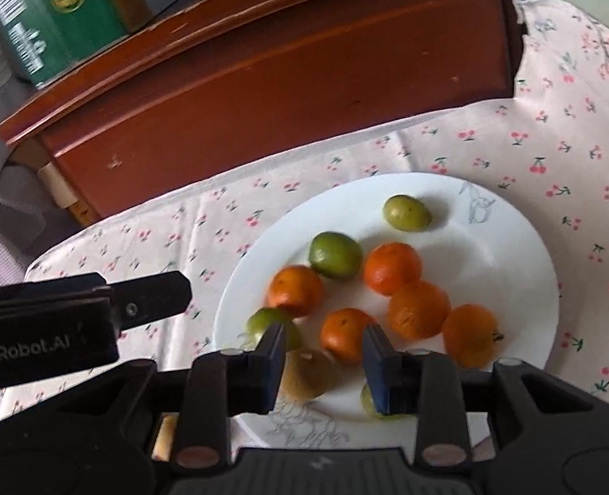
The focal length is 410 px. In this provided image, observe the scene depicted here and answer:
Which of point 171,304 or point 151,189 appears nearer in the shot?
point 171,304

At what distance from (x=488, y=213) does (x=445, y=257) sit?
0.040 m

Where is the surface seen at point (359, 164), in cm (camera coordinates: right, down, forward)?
(4.5, -6.9, 34.1)

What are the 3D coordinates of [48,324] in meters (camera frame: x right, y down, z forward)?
(-0.076, 0.023, 0.106)

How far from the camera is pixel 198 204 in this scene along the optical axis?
386mm

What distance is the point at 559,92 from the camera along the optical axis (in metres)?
0.262

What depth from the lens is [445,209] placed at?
10.39 inches

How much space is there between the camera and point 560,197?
0.809ft

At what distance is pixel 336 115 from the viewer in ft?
1.138

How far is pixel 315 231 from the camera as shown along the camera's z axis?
295mm

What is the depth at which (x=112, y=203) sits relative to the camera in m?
0.402

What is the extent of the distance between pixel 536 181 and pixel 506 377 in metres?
0.235

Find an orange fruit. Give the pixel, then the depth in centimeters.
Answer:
[348, 336], 21.1 centimeters

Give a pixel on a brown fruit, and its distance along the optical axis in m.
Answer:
(307,372), 0.207 m

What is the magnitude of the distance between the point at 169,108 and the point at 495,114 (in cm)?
27.5

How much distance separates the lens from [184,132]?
0.349 m

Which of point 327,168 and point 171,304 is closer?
point 171,304

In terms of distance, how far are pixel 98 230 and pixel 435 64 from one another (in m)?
0.376

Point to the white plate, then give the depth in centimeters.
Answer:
[511, 251], 22.3 centimeters

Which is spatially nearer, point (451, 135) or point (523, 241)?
point (523, 241)
